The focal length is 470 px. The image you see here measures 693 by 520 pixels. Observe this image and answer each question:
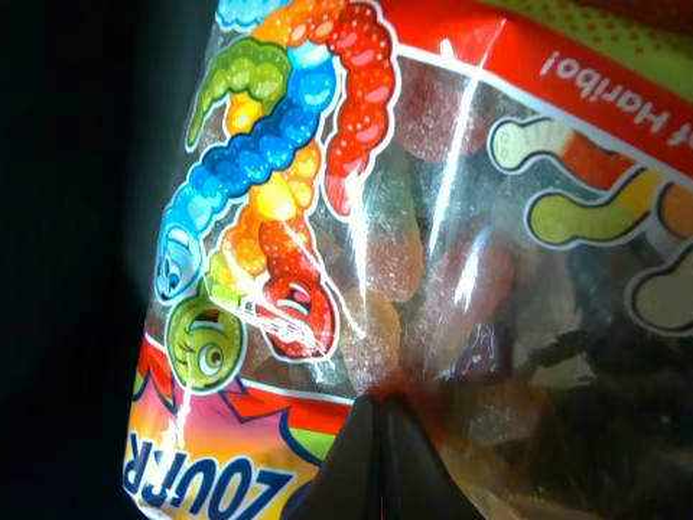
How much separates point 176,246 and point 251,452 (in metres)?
0.049

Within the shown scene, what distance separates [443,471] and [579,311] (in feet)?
0.129

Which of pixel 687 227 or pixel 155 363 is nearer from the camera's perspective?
pixel 687 227

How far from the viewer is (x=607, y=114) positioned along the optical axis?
77 mm

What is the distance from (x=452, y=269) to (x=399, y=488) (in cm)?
4.3

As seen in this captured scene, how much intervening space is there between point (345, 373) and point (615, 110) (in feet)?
0.229

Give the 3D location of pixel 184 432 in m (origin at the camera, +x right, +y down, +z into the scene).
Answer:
(-0.037, 0.039, 0.109)

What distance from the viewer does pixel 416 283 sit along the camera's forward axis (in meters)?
0.092

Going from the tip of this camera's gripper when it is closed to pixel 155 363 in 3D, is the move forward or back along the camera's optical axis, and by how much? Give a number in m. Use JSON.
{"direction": "forward", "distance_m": 0.018}

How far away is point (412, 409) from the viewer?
0.304ft

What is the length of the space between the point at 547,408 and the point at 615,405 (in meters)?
0.012

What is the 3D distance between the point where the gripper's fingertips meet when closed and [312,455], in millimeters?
15

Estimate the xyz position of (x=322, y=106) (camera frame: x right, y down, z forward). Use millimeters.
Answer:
(-5, -31, 95)

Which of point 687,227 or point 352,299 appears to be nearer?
point 687,227

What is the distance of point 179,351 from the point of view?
0.356ft

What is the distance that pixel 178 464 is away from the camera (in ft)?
0.359

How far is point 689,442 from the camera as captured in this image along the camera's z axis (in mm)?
81

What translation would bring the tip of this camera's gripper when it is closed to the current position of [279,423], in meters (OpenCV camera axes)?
(-0.020, 0.001, 0.007)

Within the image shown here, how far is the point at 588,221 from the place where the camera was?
80 millimetres

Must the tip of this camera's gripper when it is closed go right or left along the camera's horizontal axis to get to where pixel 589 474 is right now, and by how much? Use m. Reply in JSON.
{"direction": "right", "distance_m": 0.040}

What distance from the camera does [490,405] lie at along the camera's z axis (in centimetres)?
8.9

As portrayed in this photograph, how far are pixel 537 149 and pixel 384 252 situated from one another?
1.34 inches

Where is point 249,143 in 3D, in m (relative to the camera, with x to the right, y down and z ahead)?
(-0.020, -0.025, 0.100)

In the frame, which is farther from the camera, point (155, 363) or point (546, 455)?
point (155, 363)

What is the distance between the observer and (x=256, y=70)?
100 mm
